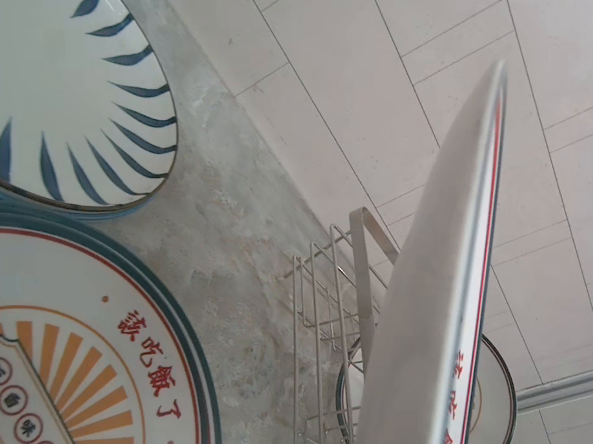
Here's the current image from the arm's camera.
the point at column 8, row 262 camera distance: 21 cm
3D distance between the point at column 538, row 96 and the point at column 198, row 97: 42 cm
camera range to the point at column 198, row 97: 46 cm
